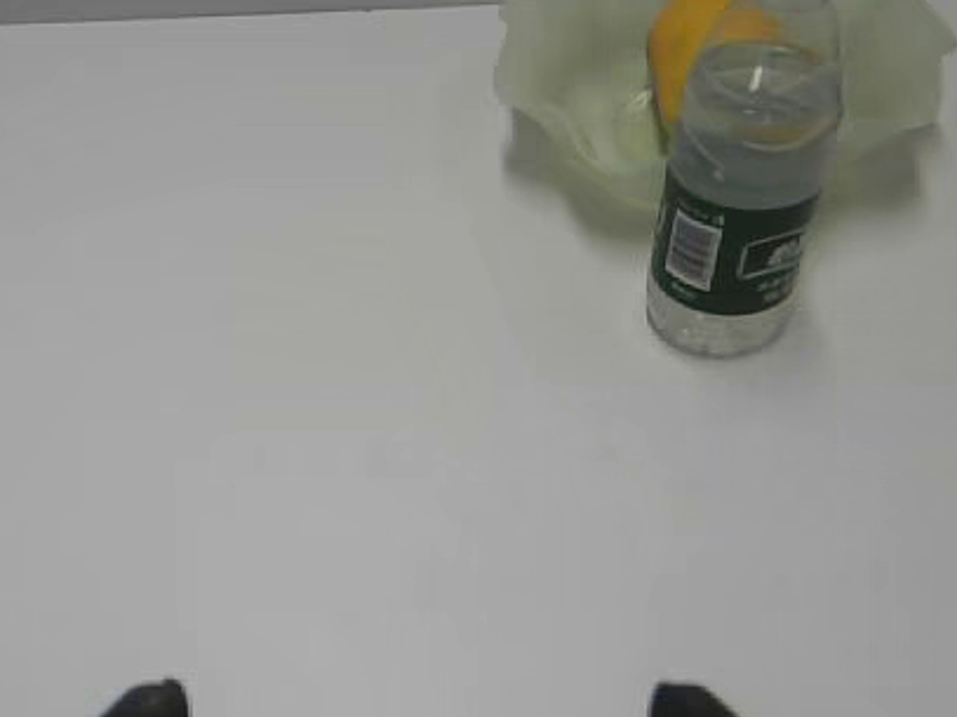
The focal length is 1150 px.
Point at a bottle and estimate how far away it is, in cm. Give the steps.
Pixel: (753, 139)
Edges: (680, 121), (828, 159)
Size in pixels = √((828 - 680)² + (159 - 121)²) = 153 px
Actual size ≈ 5.4 cm
Distance from the camera = focal length · actual size / size in pixels = 1150 · 5.4 / 153 = 40.6 cm
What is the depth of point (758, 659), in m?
0.384
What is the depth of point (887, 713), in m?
0.369
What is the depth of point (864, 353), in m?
0.478
